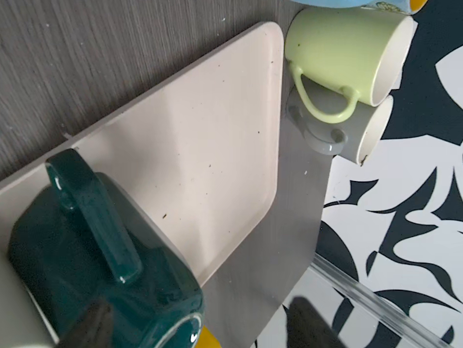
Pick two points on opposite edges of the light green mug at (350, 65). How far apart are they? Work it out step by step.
True size ≈ 11.6 cm
Endpoints: (289, 65), (402, 66)
Apparent size = √((402 − 289)² + (66 − 65)²) = 113 px
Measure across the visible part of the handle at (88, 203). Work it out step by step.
True size ≈ 7.6 cm
Endpoints: (52, 156), (140, 272)
Apparent size = √((140 − 52)² + (272 − 156)²) = 146 px
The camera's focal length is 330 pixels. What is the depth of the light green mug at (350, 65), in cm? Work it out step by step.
Depth = focal length × true size / apparent size = 330 × 11.6 / 113 = 33.9 cm
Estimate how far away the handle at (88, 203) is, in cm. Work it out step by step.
Depth = focal length × true size / apparent size = 330 × 7.6 / 146 = 17.2 cm
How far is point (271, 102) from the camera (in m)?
0.378
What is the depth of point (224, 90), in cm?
31.3
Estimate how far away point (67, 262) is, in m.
0.179
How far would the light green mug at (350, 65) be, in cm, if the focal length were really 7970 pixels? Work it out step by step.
Depth = focal length × true size / apparent size = 7970 × 11.6 / 113 = 818.2 cm
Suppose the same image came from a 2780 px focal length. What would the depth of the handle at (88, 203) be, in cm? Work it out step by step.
Depth = focal length × true size / apparent size = 2780 × 7.6 / 146 = 144.7 cm
